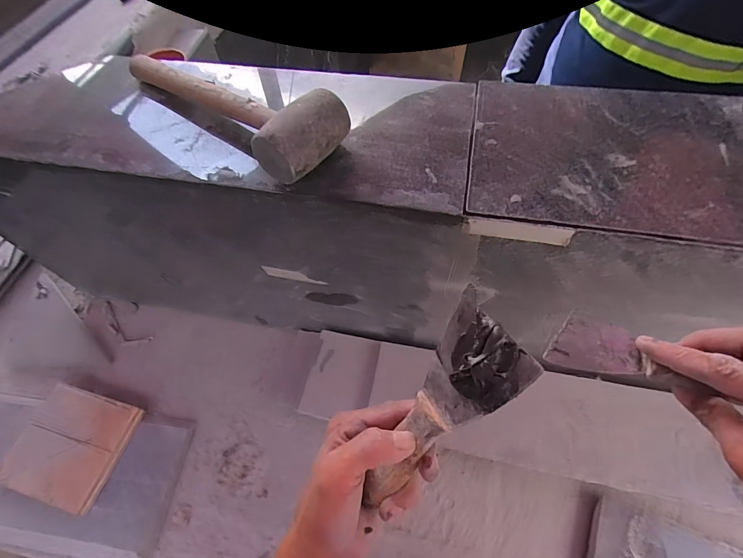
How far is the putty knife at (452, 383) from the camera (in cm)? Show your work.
Edges: (362, 506), (536, 359)
True size across the line of sight ≈ 16.2 cm
Apparent size = sqrt((536 - 362)^2 + (506 - 359)^2) = 228 px
Focal length ≈ 380 px
Distance = focal length * true size / apparent size = 380 * 16.2 / 228 = 27.0 cm
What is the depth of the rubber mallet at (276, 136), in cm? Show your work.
Edges: (139, 54), (306, 175)
True size across the line of sight ≈ 24.0 cm
Apparent size = sqrt((306 - 139)^2 + (175 - 54)^2) = 206 px
Distance = focal length * true size / apparent size = 380 * 24.0 / 206 = 44.3 cm
